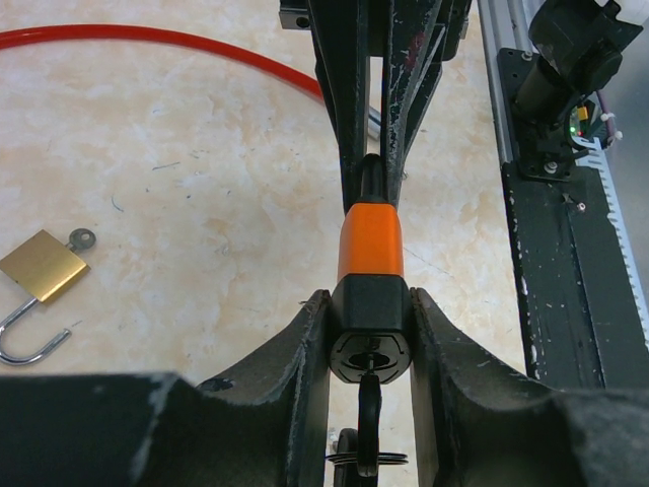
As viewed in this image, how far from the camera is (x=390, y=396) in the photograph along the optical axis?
34.3 centimetres

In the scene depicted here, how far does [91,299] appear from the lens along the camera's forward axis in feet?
1.165

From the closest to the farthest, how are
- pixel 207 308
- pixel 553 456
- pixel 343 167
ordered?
pixel 553 456 < pixel 343 167 < pixel 207 308

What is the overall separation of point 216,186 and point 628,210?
1.416ft

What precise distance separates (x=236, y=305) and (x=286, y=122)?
19.8 centimetres

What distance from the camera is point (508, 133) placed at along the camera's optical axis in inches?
18.80

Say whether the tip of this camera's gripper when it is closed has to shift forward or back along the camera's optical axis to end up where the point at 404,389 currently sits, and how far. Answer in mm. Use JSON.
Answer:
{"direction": "forward", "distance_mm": 198}

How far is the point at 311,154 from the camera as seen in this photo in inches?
17.28

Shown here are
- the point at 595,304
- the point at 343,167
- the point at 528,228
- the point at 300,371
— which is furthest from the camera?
the point at 528,228

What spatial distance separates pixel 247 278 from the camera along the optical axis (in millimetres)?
374

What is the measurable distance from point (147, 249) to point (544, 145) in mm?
409

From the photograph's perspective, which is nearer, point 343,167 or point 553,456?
point 553,456

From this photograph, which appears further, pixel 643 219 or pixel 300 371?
pixel 643 219

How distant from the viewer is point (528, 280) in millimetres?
398

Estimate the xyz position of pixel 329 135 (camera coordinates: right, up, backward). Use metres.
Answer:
(0.006, 0.111, -0.452)

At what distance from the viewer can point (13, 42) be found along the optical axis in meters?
0.455

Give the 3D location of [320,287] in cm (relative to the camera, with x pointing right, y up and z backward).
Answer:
(-0.2, -3.8, -37.7)

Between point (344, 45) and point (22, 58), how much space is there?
44.9cm

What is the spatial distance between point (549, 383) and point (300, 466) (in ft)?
1.164

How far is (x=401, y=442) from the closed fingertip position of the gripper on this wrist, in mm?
226

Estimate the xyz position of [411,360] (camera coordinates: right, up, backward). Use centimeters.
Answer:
(2.3, -3.1, -11.5)

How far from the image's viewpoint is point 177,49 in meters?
0.482

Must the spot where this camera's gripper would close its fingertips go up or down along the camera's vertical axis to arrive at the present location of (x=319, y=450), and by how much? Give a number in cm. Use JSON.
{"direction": "down", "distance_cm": 2.8}

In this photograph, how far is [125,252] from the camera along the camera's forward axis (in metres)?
0.375

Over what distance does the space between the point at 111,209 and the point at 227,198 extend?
95 millimetres

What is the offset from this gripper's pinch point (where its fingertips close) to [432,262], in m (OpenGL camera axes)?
(0.084, 0.002, -0.250)
